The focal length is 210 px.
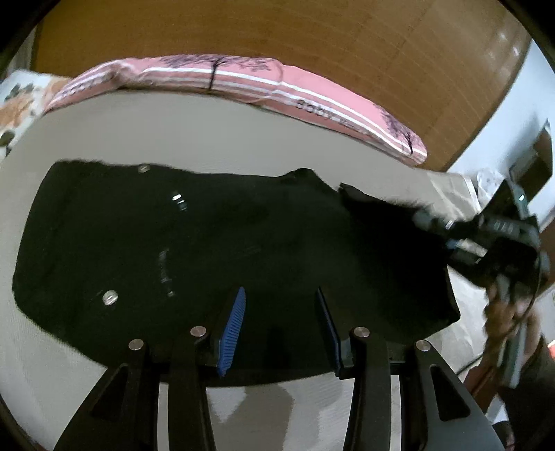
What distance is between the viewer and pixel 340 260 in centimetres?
22.0

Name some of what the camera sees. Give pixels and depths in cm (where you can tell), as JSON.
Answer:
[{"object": "floral pillow", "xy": [17, 107]}, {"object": "brown wooden headboard", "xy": [312, 41]}, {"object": "pink striped blanket", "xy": [242, 80], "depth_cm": 35.5}, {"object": "pale grey bed", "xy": [173, 128], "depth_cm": 28.4}]

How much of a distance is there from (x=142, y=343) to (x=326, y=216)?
21.3 cm

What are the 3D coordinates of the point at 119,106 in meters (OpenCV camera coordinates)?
(-0.308, -0.250, 0.274)

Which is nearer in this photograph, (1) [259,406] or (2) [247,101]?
(1) [259,406]

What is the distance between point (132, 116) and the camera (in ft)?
0.88

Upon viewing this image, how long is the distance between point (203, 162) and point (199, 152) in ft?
0.07

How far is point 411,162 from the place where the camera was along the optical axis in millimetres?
588

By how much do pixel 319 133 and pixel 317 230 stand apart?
31.7 centimetres

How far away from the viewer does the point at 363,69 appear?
47.0cm

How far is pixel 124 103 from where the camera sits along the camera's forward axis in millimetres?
281

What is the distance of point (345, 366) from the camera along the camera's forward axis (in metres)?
0.06

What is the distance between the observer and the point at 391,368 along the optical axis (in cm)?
6.3

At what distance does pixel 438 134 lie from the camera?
63.0 centimetres

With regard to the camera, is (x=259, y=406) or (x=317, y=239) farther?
(x=317, y=239)

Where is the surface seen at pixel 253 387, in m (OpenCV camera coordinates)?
(-0.021, 0.128, 0.146)

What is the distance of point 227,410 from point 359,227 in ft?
0.78

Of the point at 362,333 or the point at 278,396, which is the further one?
the point at 278,396
